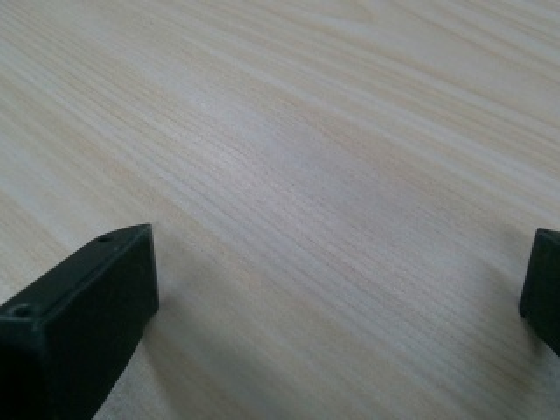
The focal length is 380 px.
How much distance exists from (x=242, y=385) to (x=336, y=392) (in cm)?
2.2

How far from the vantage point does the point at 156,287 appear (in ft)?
0.319

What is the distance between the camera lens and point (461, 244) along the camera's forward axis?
0.104 meters

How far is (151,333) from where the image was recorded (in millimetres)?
98

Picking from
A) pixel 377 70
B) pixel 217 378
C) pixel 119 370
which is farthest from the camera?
pixel 377 70

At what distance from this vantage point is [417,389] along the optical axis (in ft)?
0.288

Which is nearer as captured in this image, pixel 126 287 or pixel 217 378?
pixel 126 287

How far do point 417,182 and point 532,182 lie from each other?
3.5cm

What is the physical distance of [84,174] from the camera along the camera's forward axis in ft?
0.396

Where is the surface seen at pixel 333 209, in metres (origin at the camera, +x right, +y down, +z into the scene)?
(0.016, 0.000, 0.111)

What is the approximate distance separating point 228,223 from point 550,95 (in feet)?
0.389

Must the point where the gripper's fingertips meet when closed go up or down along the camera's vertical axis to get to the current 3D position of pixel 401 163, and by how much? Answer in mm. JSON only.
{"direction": "up", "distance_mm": 21}

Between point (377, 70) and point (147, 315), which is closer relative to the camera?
point (147, 315)

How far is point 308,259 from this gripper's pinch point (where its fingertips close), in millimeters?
12

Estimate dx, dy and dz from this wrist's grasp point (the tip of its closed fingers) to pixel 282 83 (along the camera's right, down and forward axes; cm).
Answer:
(-1.4, -5.1, 2.3)

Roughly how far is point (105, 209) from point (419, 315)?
0.093 m

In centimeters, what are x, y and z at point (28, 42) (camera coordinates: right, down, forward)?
(-9.6, -6.4, 15.0)

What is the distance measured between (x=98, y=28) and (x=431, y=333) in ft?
0.524

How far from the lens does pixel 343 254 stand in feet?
0.342

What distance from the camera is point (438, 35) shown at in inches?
5.61

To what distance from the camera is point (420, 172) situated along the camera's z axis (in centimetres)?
11.5

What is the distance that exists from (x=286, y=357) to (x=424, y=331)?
0.116 ft

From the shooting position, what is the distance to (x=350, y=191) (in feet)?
0.372

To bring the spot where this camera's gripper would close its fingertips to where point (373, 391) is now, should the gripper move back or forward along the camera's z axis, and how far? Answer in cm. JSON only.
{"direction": "back", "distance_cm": 2.3}

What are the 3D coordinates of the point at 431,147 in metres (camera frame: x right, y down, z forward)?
(0.049, -0.020, 0.119)

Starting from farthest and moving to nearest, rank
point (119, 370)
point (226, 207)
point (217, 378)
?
point (226, 207) > point (217, 378) > point (119, 370)

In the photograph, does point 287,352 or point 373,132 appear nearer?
point 287,352
